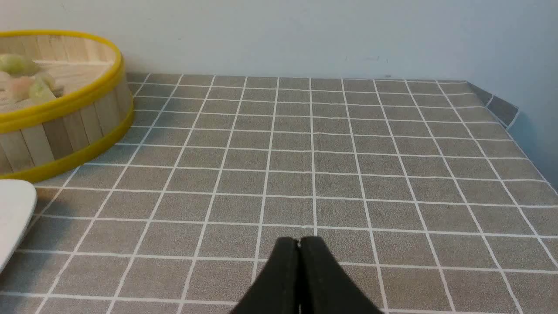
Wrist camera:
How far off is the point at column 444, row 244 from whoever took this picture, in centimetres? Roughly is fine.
33 centimetres
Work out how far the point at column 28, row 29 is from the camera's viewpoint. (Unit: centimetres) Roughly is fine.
57 centimetres
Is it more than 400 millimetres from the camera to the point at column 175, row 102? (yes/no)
Yes
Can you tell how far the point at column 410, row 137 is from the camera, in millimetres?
465 millimetres
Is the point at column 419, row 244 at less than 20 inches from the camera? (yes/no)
Yes
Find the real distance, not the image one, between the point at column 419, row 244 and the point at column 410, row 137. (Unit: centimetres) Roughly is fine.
17 centimetres
